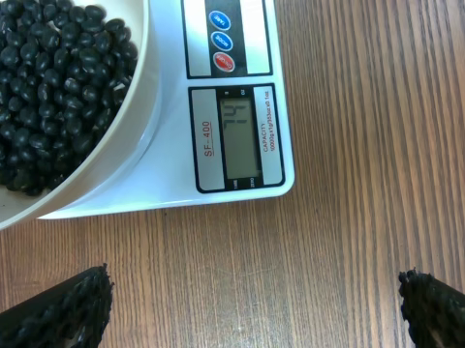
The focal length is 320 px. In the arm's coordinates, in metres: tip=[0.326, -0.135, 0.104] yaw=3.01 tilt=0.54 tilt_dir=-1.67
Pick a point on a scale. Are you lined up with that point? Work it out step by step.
Scale: pixel (215, 159)
Going straight down, the gripper lands at: (265, 238)
Error right in the image: about -0.032 m
Error up in the image: about 0.051 m
Image right, in the arm's axes = (cos(yaw), sin(yaw)) = (cos(3.01), sin(3.01)) = (-0.991, 0.131)
Image up, in the arm's axes = (-sin(yaw), cos(yaw)) = (-0.131, -0.991)
Move = error right * image right + error up * image up = -0.032 * (-0.991, 0.131) + 0.051 * (-0.131, -0.991) = (0.025, -0.055) m
New position = tip + move = (0.326, -0.135) + (0.025, -0.055) = (0.351, -0.190) m
Distance to move = sqrt(0.025^2 + (-0.055)^2) = 0.060 m
Lined up (within 0.02 m)? 0.060 >= 0.02, so no
